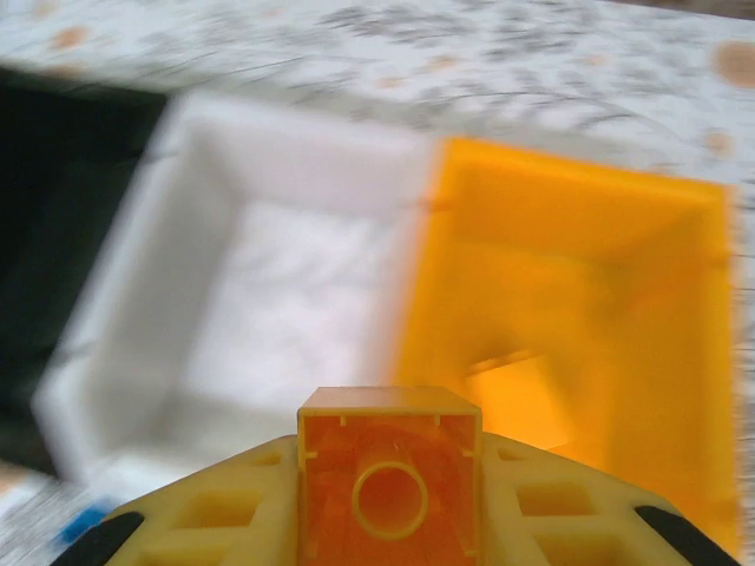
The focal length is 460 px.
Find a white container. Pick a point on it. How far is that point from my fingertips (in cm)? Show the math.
Where the fingertips would meet: at (386, 458), depth: about 9.3 cm
White container: at (224, 305), depth: about 25.4 cm
Forward = object depth - fingertip depth = 25.4 - 9.3 = 16.1 cm
Right of the fingertips: about -8.8 cm
Down from the fingertips: about -2.3 cm
Distance = sqrt(forward^2 + right^2 + down^2) = sqrt(16.1^2 + (-8.8)^2 + (-2.3)^2) = 18.5 cm
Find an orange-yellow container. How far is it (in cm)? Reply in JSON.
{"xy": [570, 301], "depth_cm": 24.8}
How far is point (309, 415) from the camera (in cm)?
7.8
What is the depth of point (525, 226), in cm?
23.1
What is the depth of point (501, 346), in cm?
24.1
